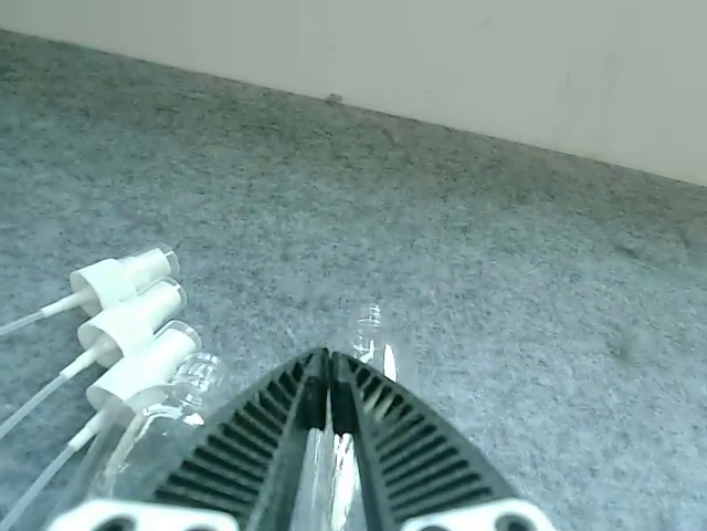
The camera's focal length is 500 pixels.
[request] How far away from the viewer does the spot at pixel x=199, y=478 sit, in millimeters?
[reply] around 81 millimeters
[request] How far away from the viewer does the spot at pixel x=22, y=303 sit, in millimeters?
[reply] around 212 millimeters
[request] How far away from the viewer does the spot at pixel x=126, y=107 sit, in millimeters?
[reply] around 335 millimeters
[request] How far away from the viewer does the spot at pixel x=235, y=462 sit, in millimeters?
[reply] around 86 millimeters
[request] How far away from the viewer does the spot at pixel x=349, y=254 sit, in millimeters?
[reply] around 280 millimeters
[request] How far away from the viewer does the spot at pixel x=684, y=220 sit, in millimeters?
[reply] around 401 millimeters
